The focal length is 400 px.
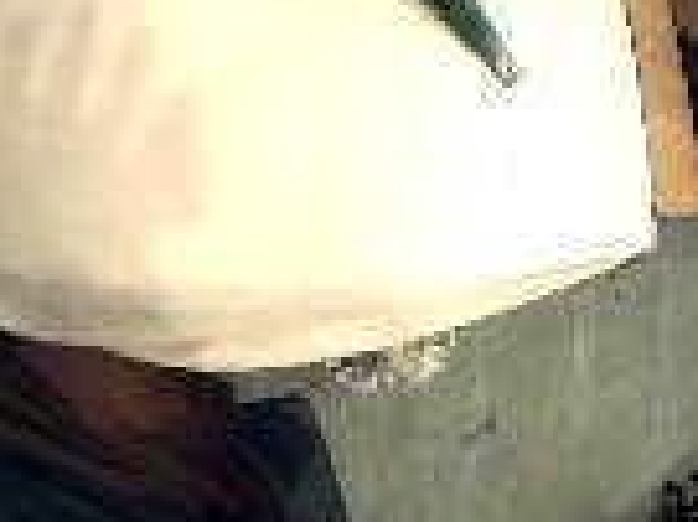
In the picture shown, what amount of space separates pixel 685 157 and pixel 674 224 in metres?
1.483

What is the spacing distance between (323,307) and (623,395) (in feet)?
5.988

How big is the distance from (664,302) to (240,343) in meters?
1.953

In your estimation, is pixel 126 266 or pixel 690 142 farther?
pixel 690 142

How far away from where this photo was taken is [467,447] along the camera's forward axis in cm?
128.7

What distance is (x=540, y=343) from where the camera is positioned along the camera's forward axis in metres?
1.295

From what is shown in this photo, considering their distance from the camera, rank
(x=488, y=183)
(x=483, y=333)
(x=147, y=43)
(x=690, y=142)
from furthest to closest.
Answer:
(x=483, y=333)
(x=690, y=142)
(x=488, y=183)
(x=147, y=43)

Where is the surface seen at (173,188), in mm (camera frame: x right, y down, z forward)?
(-100, -36, 217)

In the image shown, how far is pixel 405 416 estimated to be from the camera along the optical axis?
1192mm

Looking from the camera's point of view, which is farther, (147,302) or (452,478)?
(452,478)

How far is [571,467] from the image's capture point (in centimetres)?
149.1

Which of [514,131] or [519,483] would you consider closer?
[514,131]

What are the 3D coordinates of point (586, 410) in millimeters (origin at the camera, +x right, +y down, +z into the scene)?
(913, 661, 1456)

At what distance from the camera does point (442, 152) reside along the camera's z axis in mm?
263

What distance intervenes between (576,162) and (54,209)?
382 millimetres

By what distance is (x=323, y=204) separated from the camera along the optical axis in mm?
244

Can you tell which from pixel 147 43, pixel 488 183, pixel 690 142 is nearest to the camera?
pixel 147 43

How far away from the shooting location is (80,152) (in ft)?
0.643

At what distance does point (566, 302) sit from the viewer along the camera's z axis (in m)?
1.304

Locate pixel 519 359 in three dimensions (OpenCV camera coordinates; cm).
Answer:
(54.5, 34.8, 127.6)

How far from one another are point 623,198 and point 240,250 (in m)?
0.342

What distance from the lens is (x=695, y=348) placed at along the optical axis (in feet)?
5.555

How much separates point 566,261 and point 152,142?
1.055ft
